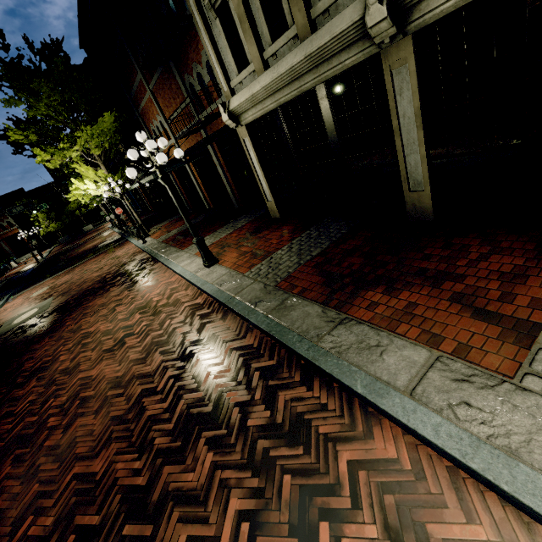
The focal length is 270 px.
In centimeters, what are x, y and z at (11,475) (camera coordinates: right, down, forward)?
(-375, 295, 391)

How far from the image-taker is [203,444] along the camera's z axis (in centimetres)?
316

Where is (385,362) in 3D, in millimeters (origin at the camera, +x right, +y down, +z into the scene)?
(1270, 1017, 3000)

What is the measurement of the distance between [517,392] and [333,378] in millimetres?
1631

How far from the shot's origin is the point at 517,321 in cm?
287

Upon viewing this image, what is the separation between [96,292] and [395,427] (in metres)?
11.3

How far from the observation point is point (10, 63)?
11562 mm

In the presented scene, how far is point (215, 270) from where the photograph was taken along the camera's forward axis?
24.1ft

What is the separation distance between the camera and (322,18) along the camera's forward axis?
488cm

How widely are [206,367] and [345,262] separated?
10.2 feet

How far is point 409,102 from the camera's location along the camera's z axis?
449 centimetres

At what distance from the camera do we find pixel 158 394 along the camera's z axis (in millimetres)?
4195

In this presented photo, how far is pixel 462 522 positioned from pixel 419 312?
2.08 meters

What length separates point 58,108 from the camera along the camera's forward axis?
1306 cm

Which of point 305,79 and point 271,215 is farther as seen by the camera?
point 271,215

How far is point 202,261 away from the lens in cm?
786

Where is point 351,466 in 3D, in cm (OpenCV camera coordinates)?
(72, 174, 242)

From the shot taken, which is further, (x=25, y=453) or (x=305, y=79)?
(x=305, y=79)

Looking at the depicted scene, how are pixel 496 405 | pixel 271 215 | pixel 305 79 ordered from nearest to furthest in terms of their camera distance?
pixel 496 405
pixel 305 79
pixel 271 215

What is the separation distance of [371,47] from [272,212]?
562 cm

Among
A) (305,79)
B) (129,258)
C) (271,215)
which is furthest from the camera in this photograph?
(129,258)

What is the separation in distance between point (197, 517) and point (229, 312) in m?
3.32

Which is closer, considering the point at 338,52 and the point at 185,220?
the point at 338,52
